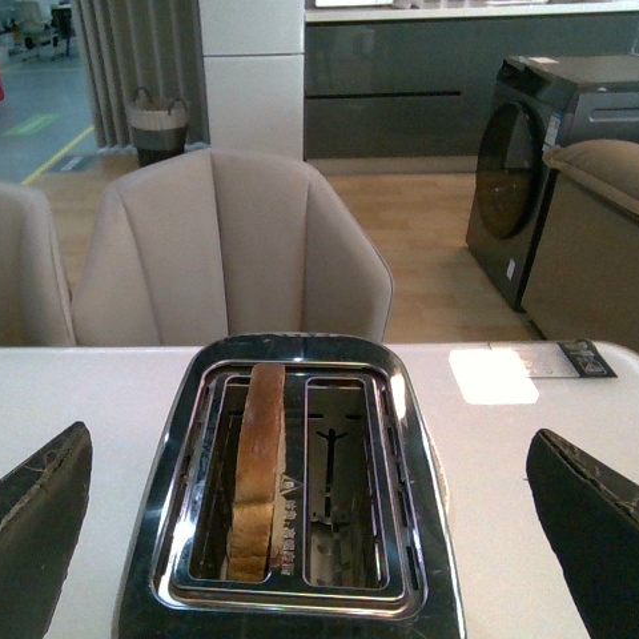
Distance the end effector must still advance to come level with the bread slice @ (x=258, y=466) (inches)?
4.1 inches.
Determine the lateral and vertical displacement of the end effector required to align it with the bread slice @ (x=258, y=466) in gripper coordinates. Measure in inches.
Left: 0.4 inches, down: 4.3 inches.
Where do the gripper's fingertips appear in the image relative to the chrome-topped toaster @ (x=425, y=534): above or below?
Above.
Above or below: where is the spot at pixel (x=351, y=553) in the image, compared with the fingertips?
Below.
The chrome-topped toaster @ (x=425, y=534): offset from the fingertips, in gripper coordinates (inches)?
Right: 2.7 inches, down: 5.5 inches, forward: 3.6 inches.
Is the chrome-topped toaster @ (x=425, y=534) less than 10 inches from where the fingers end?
Yes.
